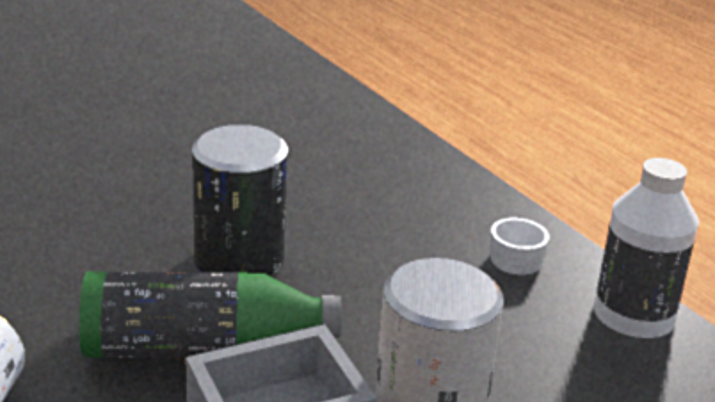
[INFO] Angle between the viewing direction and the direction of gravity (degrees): 59
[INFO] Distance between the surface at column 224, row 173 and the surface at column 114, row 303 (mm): 130
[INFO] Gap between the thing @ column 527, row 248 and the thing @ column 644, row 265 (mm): 51
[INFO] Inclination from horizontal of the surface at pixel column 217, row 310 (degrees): 46
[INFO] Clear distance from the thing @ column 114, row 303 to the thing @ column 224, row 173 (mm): 46
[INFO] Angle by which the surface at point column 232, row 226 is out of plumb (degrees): 0
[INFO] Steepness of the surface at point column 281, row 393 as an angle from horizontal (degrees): 1
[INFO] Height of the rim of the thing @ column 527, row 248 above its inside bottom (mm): 24
